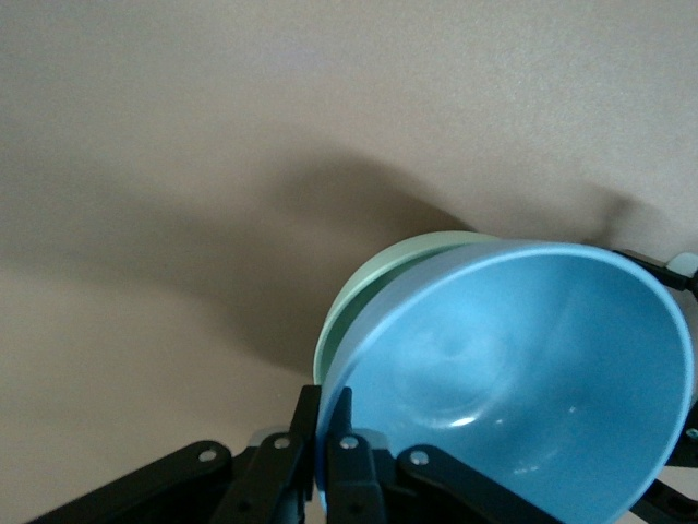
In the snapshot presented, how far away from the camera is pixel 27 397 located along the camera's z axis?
0.860ft

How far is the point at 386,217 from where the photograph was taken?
226 millimetres

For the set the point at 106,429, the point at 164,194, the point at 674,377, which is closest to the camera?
the point at 674,377

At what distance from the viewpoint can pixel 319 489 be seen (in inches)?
4.87

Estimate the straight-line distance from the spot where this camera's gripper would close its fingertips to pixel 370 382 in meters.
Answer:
0.040

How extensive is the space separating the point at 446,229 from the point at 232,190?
0.115 meters

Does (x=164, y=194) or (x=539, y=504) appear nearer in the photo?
(x=539, y=504)

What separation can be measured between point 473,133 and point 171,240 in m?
0.165

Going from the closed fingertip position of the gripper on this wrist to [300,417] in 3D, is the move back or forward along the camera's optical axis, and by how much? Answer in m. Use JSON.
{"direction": "back", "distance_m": 0.028}

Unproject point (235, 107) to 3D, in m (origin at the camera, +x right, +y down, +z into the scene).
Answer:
(-0.055, -0.074, 0.197)

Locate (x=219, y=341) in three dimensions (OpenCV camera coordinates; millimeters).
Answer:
(-80, 45, 253)

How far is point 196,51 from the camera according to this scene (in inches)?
7.31

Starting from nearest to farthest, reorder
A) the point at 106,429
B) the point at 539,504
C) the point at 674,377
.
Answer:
the point at 674,377
the point at 539,504
the point at 106,429

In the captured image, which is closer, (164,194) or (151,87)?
(151,87)

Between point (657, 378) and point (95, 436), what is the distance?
1.051 feet

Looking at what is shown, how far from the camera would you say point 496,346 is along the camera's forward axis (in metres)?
0.207

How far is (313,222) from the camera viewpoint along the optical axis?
8.84 inches

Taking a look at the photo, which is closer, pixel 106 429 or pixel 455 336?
pixel 455 336

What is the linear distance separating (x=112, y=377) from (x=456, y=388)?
0.206m

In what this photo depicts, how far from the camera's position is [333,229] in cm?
22.7

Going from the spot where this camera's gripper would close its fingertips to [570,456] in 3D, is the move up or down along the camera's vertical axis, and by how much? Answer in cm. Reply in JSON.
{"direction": "down", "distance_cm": 2.3}

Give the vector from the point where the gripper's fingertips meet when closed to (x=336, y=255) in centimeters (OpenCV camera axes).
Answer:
(0.1, -6.8, 7.0)

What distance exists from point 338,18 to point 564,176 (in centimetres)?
13.9

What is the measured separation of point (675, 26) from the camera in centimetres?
19.5

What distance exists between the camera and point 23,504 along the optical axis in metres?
0.304

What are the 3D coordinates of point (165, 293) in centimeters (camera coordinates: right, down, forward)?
(-10.5, 1.5, 23.7)

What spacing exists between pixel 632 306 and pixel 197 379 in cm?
23.6
